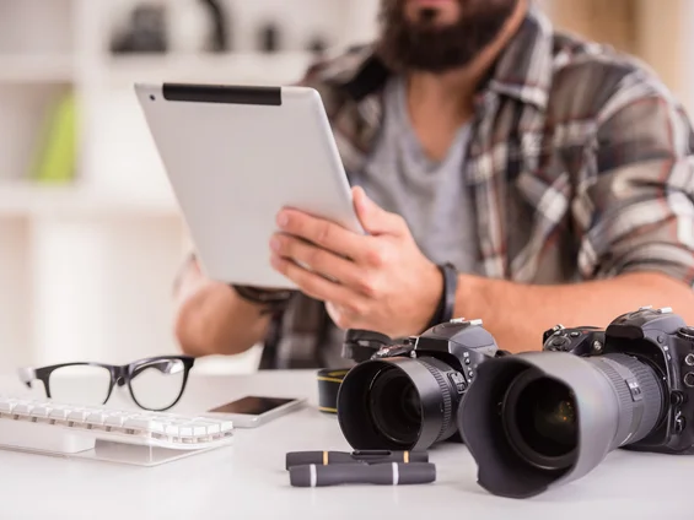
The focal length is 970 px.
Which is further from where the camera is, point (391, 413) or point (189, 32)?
point (189, 32)

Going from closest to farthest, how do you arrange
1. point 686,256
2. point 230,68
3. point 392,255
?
1. point 392,255
2. point 686,256
3. point 230,68

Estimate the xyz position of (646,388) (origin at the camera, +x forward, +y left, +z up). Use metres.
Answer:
(0.74, -0.23, -0.10)

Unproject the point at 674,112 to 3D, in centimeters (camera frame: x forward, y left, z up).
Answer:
(149, -51, 23)

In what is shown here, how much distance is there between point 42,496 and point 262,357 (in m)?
1.09

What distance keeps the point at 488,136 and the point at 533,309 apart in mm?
481

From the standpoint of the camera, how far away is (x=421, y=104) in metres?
1.74

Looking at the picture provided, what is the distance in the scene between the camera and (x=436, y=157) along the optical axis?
168cm

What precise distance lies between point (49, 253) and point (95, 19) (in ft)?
2.37

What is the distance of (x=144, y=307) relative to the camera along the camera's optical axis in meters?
3.13

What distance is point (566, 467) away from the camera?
67 centimetres

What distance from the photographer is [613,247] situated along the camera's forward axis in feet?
4.59

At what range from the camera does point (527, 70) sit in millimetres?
1602

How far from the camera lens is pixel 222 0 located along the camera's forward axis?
297 centimetres

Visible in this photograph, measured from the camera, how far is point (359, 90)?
1.75m

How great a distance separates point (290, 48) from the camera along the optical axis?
3.02 metres

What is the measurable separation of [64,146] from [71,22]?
42 cm

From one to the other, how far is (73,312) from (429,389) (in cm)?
247

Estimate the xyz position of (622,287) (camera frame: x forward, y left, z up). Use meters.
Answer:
(1.24, -0.35, -0.04)

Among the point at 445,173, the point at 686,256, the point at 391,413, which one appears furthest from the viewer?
the point at 445,173

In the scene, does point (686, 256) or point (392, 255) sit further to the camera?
point (686, 256)

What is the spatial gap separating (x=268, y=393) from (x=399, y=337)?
0.78ft

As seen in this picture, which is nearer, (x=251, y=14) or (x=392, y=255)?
(x=392, y=255)
